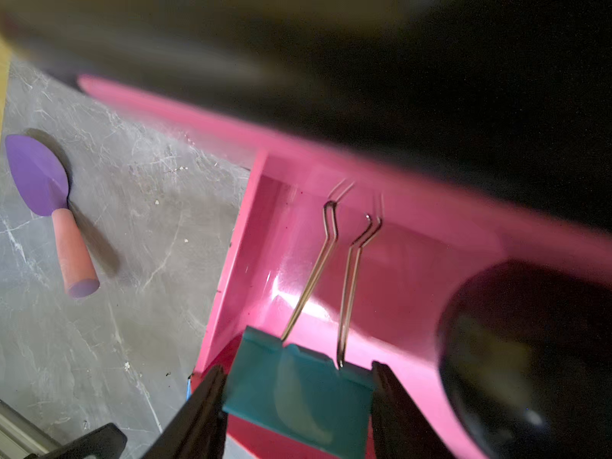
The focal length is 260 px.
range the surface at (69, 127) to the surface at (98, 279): 6.7 inches
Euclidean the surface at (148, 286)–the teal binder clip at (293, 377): 8.8 inches
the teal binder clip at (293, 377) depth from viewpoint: 3.3 inches
